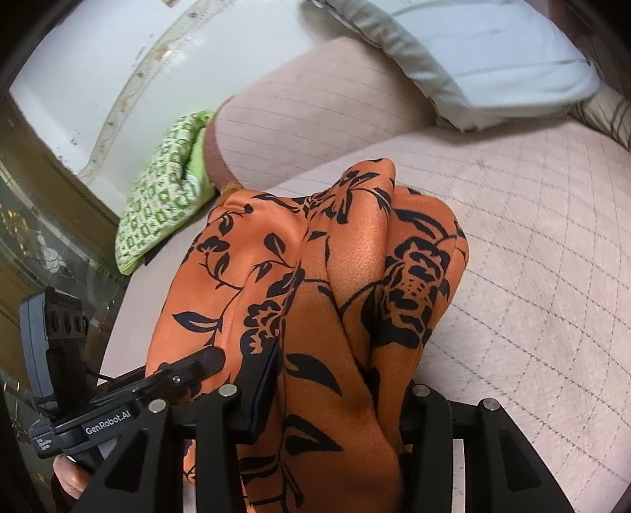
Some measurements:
So how far is the spot at pixel x=501, y=398 from the green patterned cushion at x=161, y=201 in centimetres? Answer: approximately 68.4 cm
Measure the spot at pixel x=407, y=101 to the spot at pixel x=247, y=202, straight line. Use centimetres. Answer: approximately 32.6 cm
How do the green patterned cushion at x=161, y=201 and the spot at pixel x=278, y=391 compare, which is closer to the camera? Answer: the spot at pixel x=278, y=391
Report the depth difference of the spot at pixel x=150, y=166 with respect to the spot at pixel x=501, y=398. Use centimetres. Answer: approximately 44.0 cm
From the camera, how far is the spot at pixel x=247, y=202 in centimetres? Answer: approximately 23.8 cm
The spot at pixel x=495, y=156 to the spot at pixel x=278, y=391, how far in centimetres? Answer: approximately 32.4 cm
Please report how much more distance separates the camera from the spot at pixel x=407, y=101 than from the spot at pixel x=495, y=156. Use centimetres. Answer: approximately 11.6 cm
What depth would a depth sensor at the camera report for the spot at pixel x=297, y=189 in centimetres? Answer: approximately 40.9 cm
